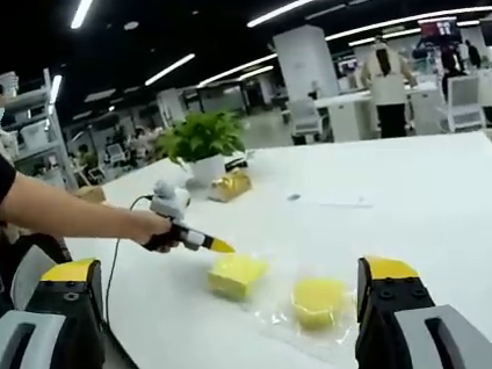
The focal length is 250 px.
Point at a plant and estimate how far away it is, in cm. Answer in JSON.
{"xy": [207, 135], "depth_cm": 95.7}
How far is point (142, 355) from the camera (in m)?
0.27
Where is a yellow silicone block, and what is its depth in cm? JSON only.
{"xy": [232, 275], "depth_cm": 38.0}
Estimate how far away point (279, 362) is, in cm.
22.3
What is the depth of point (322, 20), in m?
4.75
